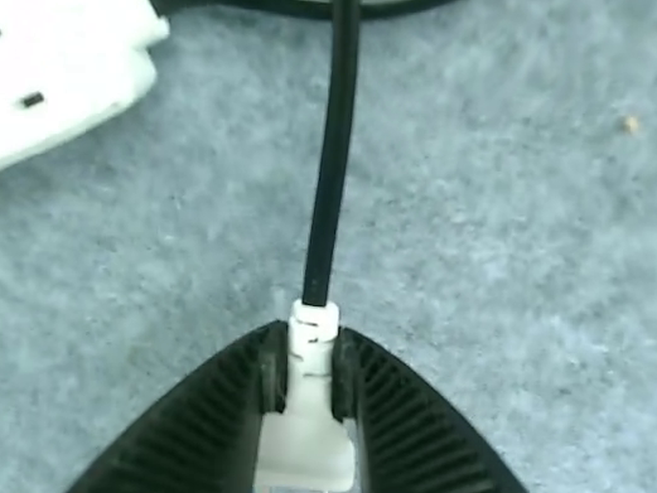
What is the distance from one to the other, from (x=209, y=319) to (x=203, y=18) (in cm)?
7.2

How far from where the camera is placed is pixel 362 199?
0.125 m

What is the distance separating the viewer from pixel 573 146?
0.375ft

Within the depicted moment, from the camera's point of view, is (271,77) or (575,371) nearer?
(271,77)

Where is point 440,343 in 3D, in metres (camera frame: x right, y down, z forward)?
(0.028, 0.024, 0.142)

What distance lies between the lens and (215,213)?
0.130 m

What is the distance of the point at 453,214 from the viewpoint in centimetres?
12.5

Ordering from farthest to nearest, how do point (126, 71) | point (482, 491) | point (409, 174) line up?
point (409, 174), point (126, 71), point (482, 491)

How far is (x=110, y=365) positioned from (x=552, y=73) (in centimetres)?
13.0

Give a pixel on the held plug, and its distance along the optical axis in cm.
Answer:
(305, 438), 11.7 cm

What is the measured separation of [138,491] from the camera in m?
0.077

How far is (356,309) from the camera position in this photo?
0.139 meters

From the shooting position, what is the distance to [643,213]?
0.119 m

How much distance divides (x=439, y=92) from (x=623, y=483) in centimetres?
12.3

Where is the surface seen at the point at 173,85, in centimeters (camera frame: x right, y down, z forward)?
(-3.2, -3.3, 11.7)

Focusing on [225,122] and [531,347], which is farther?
[531,347]

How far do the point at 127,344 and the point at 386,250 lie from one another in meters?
0.073

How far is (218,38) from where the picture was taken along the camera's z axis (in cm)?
11.2
